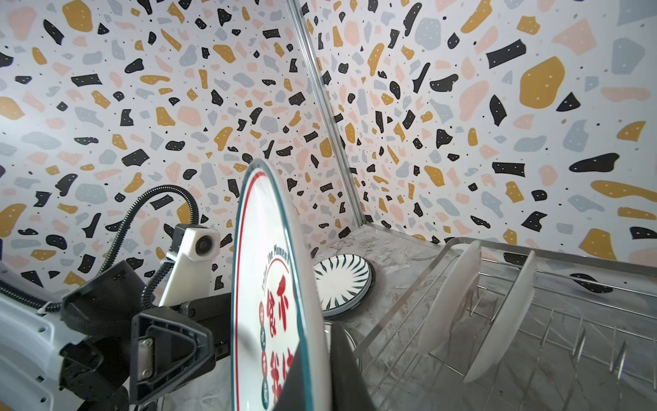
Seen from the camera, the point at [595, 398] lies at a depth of 27.6 centimetres.
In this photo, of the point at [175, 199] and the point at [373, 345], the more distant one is the point at [175, 199].
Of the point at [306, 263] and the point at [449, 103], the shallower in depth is the point at [306, 263].
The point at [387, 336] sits 44.4 centimetres from the camera.
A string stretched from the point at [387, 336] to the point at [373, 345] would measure 3.1 centimetres.
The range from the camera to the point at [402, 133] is 61.3 centimetres.
